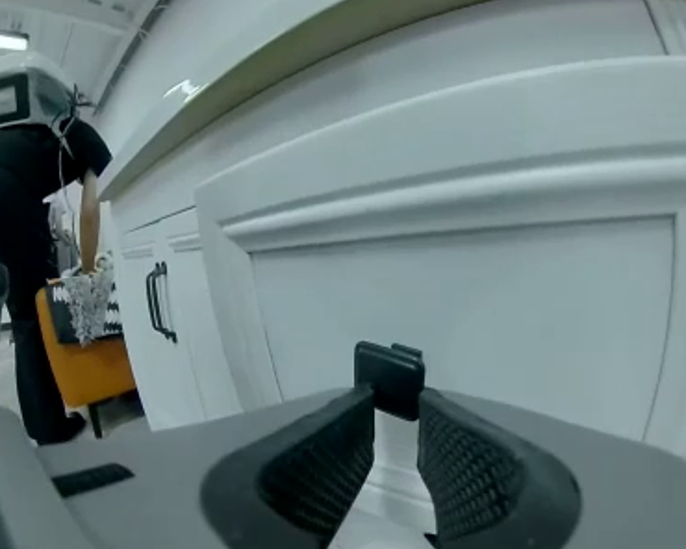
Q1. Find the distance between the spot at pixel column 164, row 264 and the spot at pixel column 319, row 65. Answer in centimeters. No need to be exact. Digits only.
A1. 35

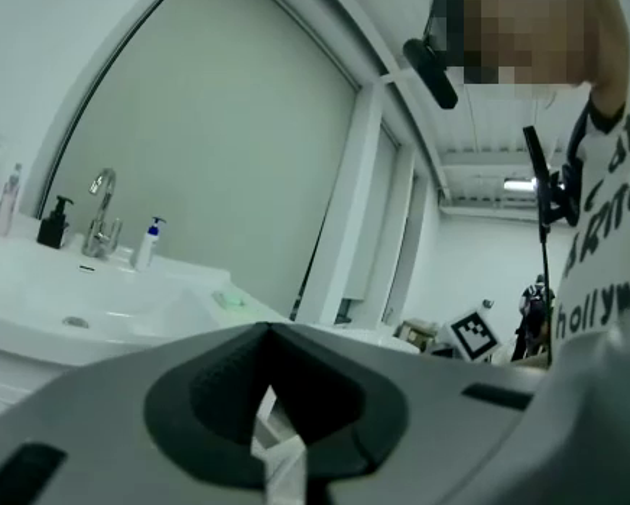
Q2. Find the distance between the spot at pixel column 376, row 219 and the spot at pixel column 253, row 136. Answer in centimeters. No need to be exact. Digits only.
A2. 152

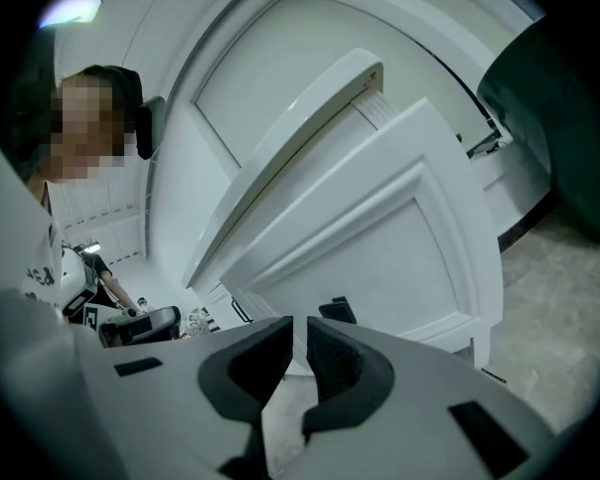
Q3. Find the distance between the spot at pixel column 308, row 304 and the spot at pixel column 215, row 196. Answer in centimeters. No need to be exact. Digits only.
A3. 109

